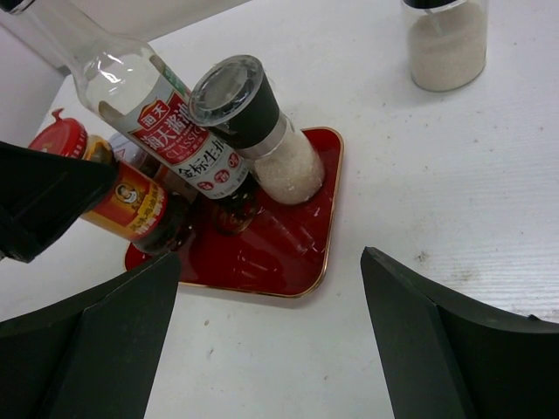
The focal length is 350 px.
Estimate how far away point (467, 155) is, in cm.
28.1
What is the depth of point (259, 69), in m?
0.228
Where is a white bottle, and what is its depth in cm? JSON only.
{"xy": [446, 44], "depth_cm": 27.2}
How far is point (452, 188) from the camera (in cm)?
27.6
